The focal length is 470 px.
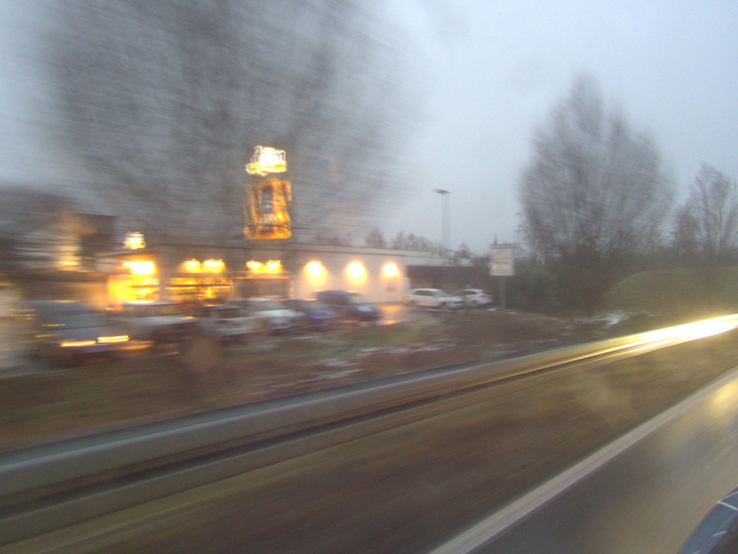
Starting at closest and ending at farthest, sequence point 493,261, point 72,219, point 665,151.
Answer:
point 72,219
point 665,151
point 493,261

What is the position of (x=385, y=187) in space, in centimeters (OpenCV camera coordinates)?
(23, -119, 645)

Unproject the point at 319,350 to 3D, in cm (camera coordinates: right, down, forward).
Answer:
(-197, 282, 1862)

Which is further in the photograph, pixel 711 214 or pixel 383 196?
pixel 711 214

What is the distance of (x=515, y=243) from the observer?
36683mm

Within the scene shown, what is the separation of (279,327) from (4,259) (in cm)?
1092

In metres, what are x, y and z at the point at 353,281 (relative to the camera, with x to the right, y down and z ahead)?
(-1.38, 0.36, 41.84)

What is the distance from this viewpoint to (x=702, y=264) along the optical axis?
69.3 feet

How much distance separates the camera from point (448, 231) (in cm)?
3048

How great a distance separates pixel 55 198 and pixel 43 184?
0.18 metres

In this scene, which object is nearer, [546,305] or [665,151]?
[665,151]

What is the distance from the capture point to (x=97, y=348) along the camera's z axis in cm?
1393

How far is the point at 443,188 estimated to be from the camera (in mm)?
30163

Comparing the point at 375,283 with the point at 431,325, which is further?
the point at 375,283

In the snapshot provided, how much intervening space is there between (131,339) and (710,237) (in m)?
24.3

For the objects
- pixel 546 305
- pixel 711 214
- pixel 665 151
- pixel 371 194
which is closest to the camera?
pixel 371 194

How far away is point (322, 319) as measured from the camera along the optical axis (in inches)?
902

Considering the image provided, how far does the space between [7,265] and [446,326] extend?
2119 cm

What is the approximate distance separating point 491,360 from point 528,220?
5.97 m

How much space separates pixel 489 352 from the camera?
19245 mm

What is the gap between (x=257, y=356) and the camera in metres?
16.2

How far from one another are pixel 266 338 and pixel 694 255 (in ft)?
64.3

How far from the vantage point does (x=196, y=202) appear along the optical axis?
5.21 meters
